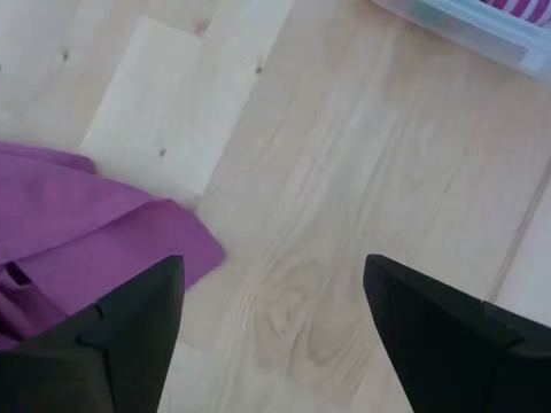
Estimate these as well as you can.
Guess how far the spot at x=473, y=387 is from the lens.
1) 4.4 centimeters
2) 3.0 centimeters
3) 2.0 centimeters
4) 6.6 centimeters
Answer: 4
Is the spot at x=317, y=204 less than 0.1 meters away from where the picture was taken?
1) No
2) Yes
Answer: 1
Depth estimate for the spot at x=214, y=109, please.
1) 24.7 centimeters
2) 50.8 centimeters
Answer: 1
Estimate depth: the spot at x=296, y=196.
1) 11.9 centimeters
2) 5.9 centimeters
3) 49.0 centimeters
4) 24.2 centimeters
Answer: 4
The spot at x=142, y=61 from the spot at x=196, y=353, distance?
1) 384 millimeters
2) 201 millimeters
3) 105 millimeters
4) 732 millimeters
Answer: 2
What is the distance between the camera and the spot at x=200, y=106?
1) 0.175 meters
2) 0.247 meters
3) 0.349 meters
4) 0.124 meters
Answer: 2
